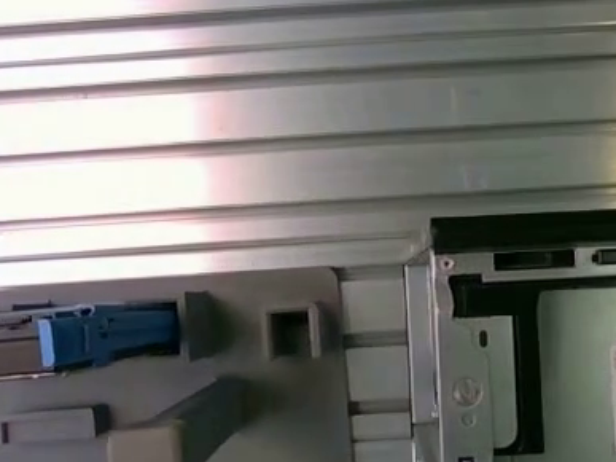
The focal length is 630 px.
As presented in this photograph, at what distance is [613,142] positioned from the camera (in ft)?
1.196

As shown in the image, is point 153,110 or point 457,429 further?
point 153,110

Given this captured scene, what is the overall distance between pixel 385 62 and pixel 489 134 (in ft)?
0.247

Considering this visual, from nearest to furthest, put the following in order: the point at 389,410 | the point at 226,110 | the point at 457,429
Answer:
the point at 457,429 → the point at 389,410 → the point at 226,110

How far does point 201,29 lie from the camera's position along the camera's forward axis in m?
0.394

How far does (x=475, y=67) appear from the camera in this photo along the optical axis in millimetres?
376

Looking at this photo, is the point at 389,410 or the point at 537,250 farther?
the point at 389,410

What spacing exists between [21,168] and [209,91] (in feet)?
0.404

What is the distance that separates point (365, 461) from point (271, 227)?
0.489ft

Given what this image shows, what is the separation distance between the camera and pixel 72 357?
0.739ft

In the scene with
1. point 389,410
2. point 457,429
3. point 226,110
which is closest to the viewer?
point 457,429

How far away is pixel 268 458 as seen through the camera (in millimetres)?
362

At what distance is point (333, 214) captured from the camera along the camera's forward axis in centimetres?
37.7

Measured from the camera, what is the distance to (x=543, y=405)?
0.206 metres

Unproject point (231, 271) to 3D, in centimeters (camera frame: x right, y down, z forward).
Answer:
(-4.5, 2.4, 37.7)

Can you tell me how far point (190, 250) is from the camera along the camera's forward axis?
383 mm

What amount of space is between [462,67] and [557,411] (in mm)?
234

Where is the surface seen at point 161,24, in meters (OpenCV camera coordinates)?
(-0.088, -0.124, 0.397)

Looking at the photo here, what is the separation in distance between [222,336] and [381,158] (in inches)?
5.55

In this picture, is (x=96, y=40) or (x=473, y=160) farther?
(x=96, y=40)

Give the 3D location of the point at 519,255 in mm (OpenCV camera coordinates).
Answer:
(70, 8, 203)

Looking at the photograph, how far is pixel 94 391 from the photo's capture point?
14.59 inches

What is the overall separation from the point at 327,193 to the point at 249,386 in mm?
122
